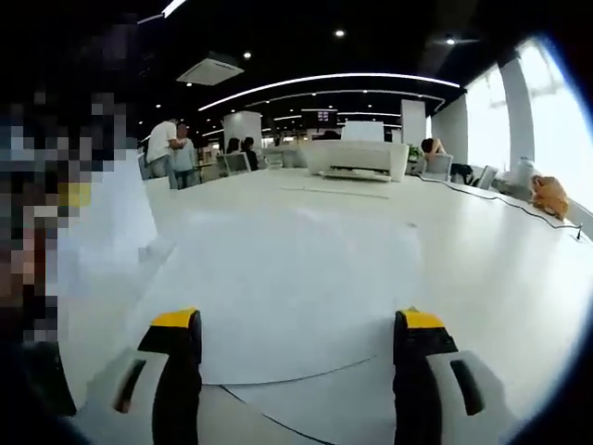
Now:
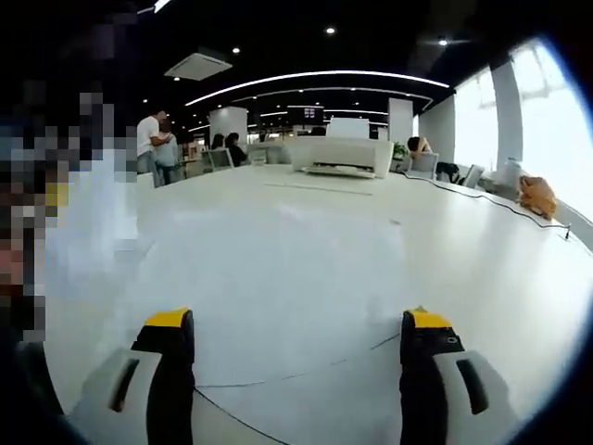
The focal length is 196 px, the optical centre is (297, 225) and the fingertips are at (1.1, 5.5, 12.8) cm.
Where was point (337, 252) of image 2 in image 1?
[355, 254]
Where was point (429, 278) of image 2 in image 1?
[442, 280]
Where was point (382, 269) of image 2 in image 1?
[397, 270]
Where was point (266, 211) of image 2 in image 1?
[284, 214]
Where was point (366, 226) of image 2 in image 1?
[383, 229]
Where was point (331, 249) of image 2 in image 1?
[348, 251]
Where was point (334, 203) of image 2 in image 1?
[352, 206]
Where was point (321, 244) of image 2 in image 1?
[339, 246]
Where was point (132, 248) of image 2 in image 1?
[147, 250]
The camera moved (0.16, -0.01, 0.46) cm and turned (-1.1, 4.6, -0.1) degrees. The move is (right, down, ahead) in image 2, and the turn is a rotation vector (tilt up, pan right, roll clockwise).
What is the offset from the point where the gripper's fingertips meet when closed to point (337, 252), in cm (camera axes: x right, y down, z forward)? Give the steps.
Match in image 1: (355, 254)
Lens distortion: small
Without the rotation = (355, 254) rotated by (1.1, -4.6, 0.1) degrees = (338, 250)
Disparity in y = 250 - 252 = -2 px, too small to triangulate
Estimated depth ≈ 19.1 cm
Right of the camera ≈ 4.1 cm
Down from the camera ≈ 2.7 cm
Offset = (right, down, depth) - fingertips = (4.1, 2.7, 19.1) - (1.1, 5.5, 12.8) = (3.0, -2.8, 6.3) cm
Between the fingers? no
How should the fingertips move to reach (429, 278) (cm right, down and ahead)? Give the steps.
Match in image 1: (442, 280)
Lens distortion: too large to triangulate
Estimated depth ≈ 14.4 cm
Right of the camera ≈ 12.1 cm
Down from the camera ≈ 4.8 cm
Offset = (right, down, depth) - fingertips = (12.1, 4.8, 14.4) - (1.1, 5.5, 12.8) = (11.0, -0.7, 1.6) cm
Between the fingers? no
